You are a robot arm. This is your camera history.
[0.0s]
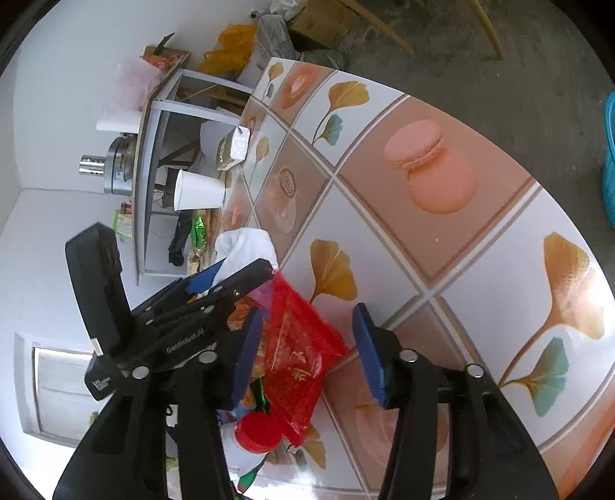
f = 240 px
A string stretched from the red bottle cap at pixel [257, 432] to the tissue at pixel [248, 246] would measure 16.7 cm.
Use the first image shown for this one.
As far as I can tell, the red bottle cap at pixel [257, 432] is 15.2 cm from the camera.
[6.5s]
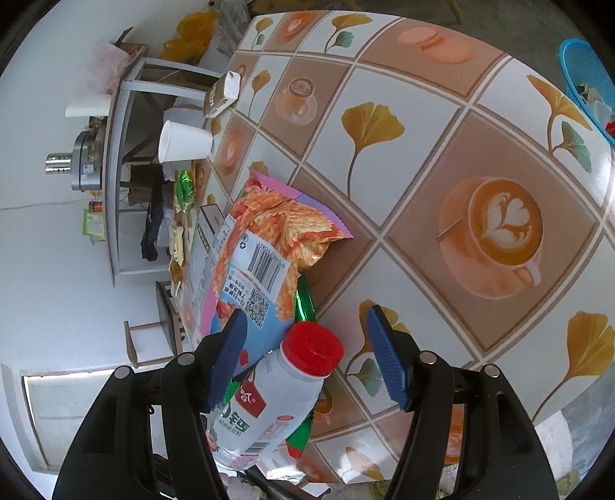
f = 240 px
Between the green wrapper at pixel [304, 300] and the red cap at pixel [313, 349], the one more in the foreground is the red cap.
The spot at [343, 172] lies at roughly 15.8 cm from the camera.
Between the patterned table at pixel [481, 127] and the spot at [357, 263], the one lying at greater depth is the spot at [357, 263].
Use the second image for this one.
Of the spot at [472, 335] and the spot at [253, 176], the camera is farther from the spot at [253, 176].
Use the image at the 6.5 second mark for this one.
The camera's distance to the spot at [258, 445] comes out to 14.4 cm.
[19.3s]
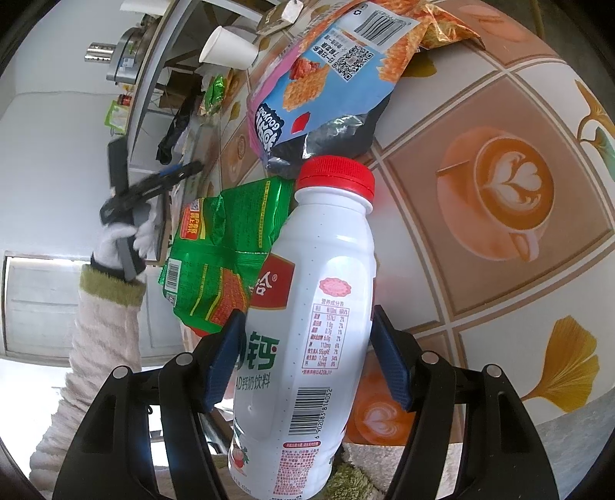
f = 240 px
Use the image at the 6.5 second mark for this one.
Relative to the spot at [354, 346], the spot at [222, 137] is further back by 15.9 cm.
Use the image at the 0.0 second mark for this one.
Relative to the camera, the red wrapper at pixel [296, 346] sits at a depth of 12.8 cm.
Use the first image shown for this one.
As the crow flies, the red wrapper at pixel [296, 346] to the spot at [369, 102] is 16.8 cm.
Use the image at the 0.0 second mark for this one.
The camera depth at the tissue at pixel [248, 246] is 21.2 cm.
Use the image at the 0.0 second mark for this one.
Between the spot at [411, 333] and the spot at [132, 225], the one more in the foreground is the spot at [411, 333].
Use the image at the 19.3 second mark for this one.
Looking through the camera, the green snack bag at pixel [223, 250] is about 24.9 cm away.
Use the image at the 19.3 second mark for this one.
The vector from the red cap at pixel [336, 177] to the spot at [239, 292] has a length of 15.6 cm.
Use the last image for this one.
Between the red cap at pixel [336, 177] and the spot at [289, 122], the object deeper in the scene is the spot at [289, 122].
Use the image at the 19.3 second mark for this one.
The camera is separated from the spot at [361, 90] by 10.1 cm.
